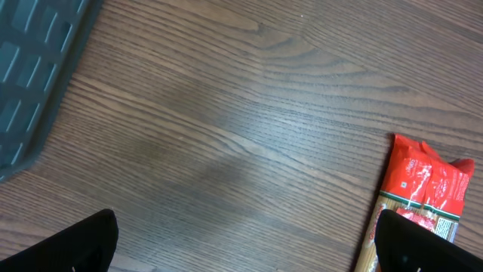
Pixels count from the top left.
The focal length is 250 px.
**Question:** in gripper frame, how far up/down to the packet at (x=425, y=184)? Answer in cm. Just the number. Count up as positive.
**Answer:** -8.1

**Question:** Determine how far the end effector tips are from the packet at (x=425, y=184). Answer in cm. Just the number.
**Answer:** 24.3

